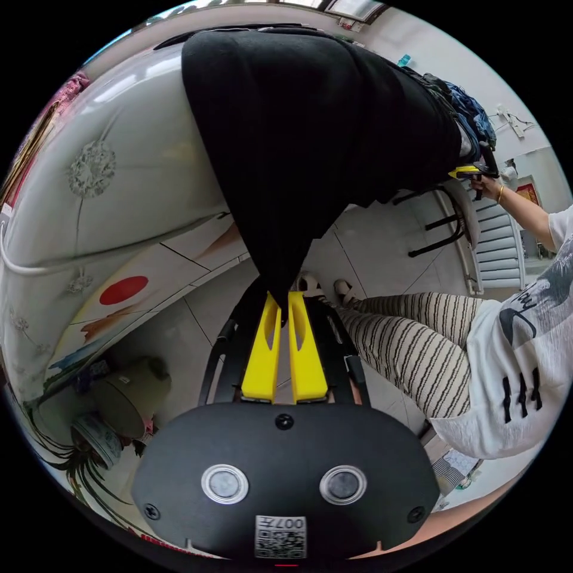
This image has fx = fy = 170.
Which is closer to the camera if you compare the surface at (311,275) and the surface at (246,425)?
surface at (246,425)
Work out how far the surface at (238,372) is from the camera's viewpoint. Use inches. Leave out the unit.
2.6
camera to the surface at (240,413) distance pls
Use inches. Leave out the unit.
1.8
